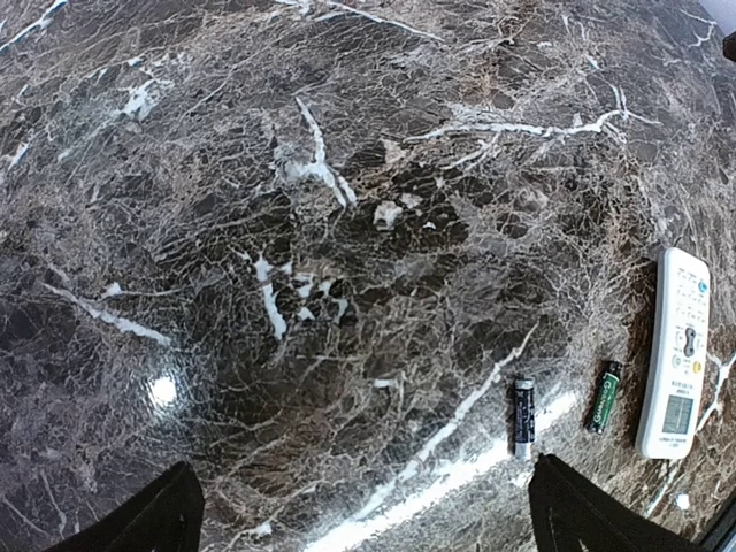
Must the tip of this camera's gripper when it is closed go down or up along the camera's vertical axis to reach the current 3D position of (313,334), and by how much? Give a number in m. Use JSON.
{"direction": "up", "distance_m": 0.028}

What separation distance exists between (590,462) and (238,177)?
0.827ft

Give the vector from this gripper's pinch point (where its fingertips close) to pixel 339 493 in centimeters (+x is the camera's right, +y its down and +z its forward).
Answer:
(-1.1, 4.9, 7.7)

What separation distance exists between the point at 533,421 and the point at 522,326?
50 millimetres

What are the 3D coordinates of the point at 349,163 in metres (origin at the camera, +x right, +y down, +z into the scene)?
(-0.005, -0.059, 0.198)

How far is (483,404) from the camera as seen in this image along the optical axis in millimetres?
185

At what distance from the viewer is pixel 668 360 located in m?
0.18

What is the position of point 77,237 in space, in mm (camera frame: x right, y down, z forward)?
(-150, -22, 174)

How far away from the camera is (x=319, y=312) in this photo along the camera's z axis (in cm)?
18.3

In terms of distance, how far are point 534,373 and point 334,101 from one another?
183 millimetres

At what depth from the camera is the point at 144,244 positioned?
0.18 metres

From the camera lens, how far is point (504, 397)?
0.612ft

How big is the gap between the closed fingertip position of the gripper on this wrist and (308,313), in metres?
0.10

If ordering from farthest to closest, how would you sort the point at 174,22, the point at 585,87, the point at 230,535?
the point at 585,87 > the point at 174,22 > the point at 230,535

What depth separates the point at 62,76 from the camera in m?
0.19

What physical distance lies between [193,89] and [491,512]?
0.937ft

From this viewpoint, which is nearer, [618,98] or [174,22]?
[174,22]

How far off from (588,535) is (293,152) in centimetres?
19.8

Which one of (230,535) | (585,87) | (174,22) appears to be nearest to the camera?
(230,535)

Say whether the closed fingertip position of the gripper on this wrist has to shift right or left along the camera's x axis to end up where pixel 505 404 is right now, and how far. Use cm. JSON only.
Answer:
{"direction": "right", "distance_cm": 7.3}

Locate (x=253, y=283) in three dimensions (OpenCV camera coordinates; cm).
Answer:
(-4.9, 0.3, 18.2)

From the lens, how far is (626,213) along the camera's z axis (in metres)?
0.22

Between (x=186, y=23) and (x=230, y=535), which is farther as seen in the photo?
(x=186, y=23)

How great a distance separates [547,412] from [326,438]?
118mm

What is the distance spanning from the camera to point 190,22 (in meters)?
0.20

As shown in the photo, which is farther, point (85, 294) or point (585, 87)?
point (585, 87)

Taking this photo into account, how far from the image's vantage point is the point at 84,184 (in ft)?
0.59
